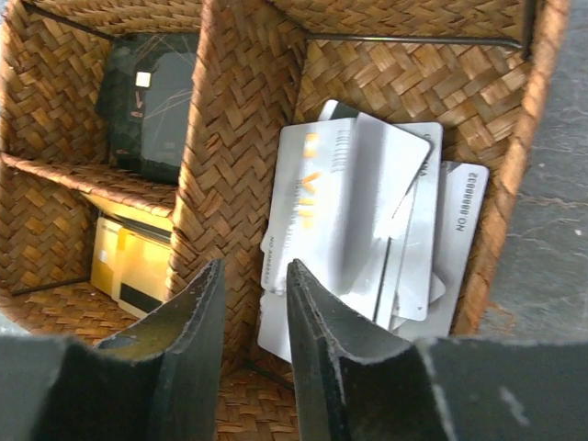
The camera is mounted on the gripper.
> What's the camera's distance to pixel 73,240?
10.7 inches from the camera.
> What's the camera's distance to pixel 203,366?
3.3 inches from the camera.
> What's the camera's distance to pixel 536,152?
6.6 inches from the camera.
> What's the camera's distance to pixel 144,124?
9.6 inches from the camera.
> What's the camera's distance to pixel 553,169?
6.5 inches from the camera.
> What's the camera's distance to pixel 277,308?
8.4 inches from the camera.
